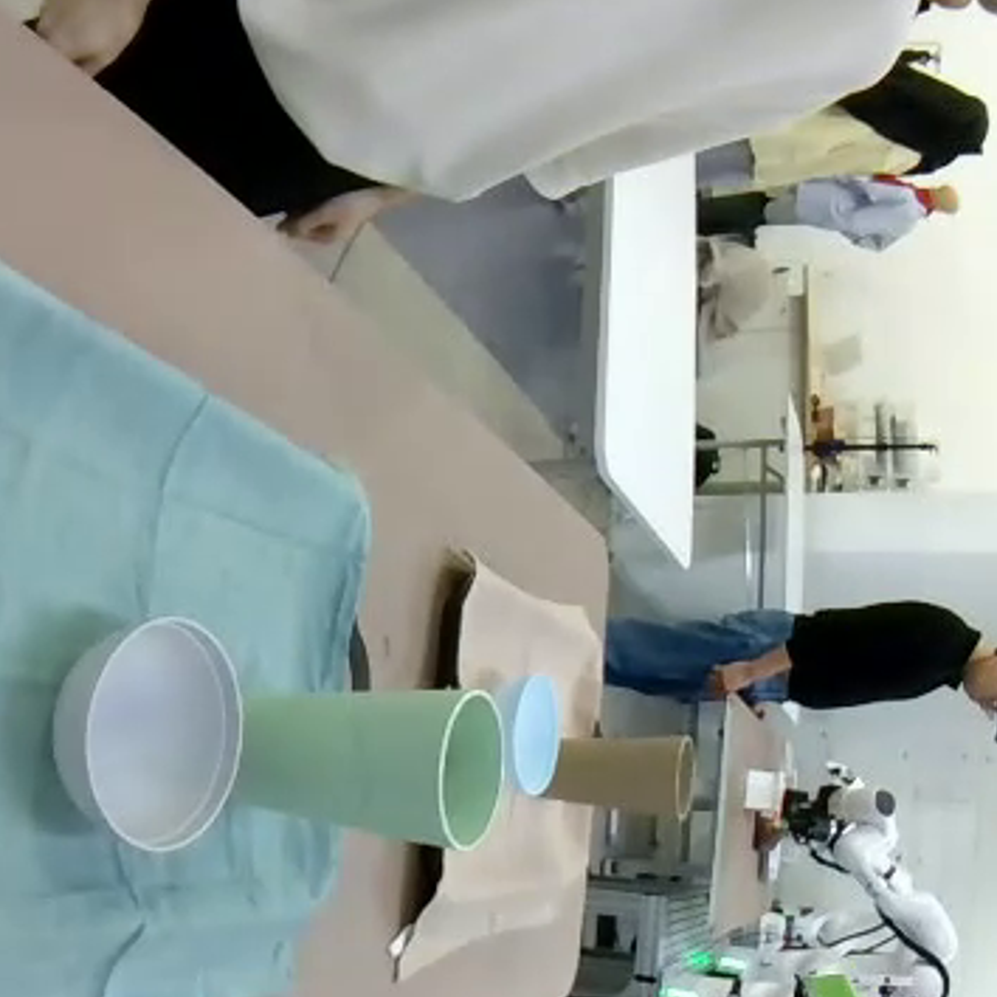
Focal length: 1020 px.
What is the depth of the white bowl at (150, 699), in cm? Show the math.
Physical size ≈ 12.0 cm
Edges: (147, 623), (147, 849)
Size in pixels = 849 - 623 = 226 px
Depth = focal length × physical size / size in pixels = 1020 × 12.0 / 226 = 54.2 cm
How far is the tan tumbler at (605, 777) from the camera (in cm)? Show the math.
Physical size ≈ 14.5 cm
Edges: (556, 777), (691, 777)
Size in pixels = 691 - 556 = 135 px
Depth = focal length × physical size / size in pixels = 1020 × 14.5 / 135 = 109.6 cm
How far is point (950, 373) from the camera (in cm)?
436.3
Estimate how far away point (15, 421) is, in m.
0.486
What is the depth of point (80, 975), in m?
0.555
